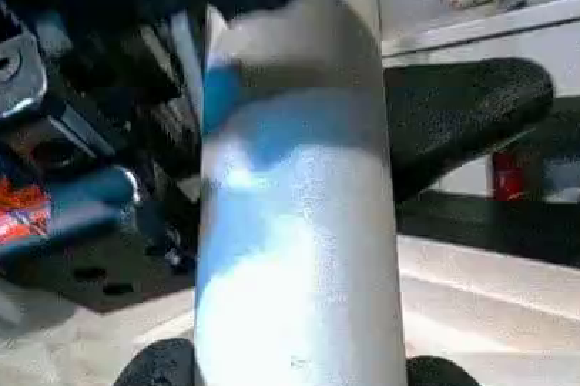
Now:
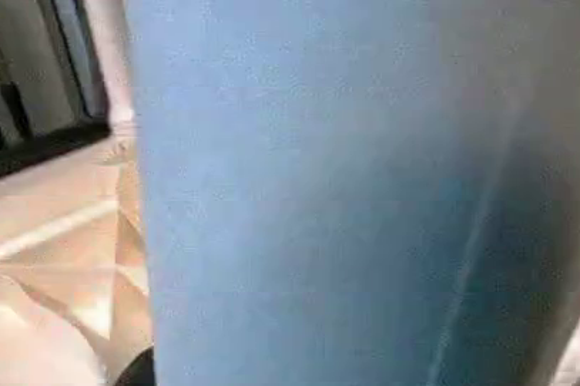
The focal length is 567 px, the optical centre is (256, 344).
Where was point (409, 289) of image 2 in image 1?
out of view
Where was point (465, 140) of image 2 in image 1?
out of view
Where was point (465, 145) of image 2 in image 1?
out of view
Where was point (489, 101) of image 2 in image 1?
out of view
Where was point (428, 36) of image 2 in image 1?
out of view
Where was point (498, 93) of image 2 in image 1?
out of view
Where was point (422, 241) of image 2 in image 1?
out of view
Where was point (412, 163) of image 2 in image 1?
out of view
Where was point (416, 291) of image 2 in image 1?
out of view
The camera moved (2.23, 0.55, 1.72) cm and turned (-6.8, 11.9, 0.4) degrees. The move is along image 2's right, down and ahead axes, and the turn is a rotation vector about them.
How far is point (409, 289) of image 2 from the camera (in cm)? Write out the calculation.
In image 1: out of view, so can't triangulate
Depth by eye ≈ 4.6 cm
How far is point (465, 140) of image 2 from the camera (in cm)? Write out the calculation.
In image 1: out of view, so can't triangulate
Depth by eye ≈ 4.0 cm
